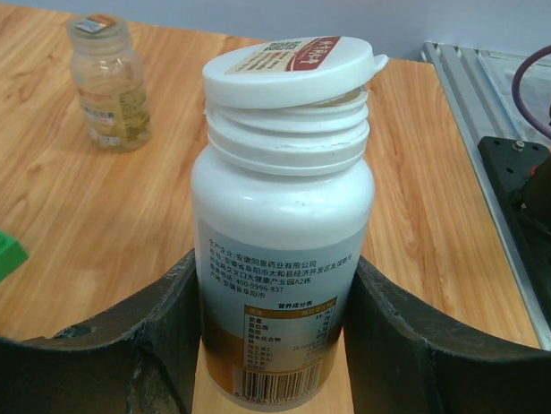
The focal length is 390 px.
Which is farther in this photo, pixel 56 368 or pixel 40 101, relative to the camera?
pixel 40 101

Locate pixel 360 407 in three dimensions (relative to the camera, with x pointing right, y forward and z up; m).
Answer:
(0.025, 0.111, -0.058)

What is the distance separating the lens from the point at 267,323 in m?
0.101

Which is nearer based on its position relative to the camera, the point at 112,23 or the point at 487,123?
the point at 112,23

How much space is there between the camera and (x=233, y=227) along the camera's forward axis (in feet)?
0.289

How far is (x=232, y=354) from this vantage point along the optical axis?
112 millimetres

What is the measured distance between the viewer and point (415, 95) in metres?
0.433

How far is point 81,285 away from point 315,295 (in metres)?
0.196

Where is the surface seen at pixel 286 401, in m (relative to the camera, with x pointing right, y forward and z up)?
(0.003, 0.120, -0.061)

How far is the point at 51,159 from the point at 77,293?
0.129 meters

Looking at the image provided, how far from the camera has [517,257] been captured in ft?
0.967

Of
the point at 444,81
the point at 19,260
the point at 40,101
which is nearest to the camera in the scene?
the point at 19,260

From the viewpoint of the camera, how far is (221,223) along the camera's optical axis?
0.089 metres

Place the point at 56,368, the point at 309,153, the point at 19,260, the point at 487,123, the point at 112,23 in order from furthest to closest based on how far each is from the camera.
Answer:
the point at 487,123 → the point at 112,23 → the point at 19,260 → the point at 309,153 → the point at 56,368

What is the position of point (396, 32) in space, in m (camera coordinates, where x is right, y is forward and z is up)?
(0.165, 0.523, 0.236)

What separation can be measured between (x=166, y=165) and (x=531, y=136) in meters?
0.374

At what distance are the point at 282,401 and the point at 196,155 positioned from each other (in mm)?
245

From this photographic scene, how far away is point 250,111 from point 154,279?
19.8cm

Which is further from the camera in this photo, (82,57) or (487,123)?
(487,123)

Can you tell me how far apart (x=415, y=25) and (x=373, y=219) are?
346mm

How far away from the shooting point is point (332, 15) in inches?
20.01

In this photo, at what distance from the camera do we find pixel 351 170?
0.089 metres

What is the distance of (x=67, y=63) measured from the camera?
0.402 meters
